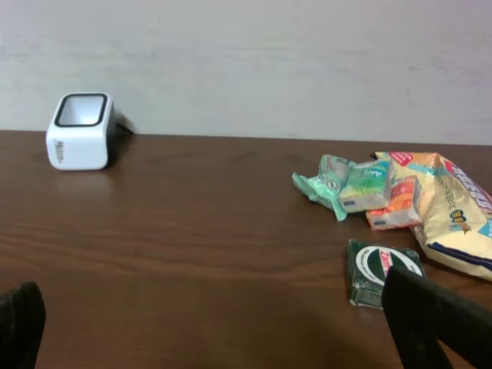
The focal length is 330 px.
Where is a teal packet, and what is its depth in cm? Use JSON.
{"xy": [321, 188], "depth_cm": 41.9}
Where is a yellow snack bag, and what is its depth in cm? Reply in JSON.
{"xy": [470, 239], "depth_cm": 30.0}
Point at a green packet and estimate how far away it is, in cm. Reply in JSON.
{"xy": [370, 257], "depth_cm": 31.6}
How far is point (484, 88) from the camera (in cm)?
54.3
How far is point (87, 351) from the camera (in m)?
0.259
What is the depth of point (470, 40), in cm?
51.0
